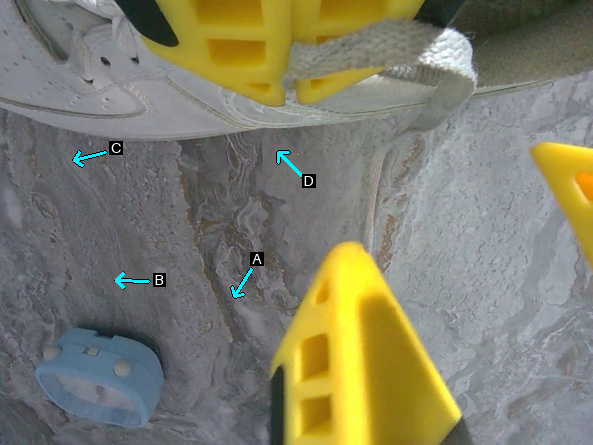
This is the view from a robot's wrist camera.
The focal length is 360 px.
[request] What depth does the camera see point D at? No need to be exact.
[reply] ~21 cm
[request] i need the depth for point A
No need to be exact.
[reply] ~28 cm
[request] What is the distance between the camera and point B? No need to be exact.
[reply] ~29 cm
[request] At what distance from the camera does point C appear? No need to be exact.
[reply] ~23 cm
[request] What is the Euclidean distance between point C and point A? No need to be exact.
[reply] ~15 cm
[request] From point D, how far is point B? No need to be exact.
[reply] ~17 cm
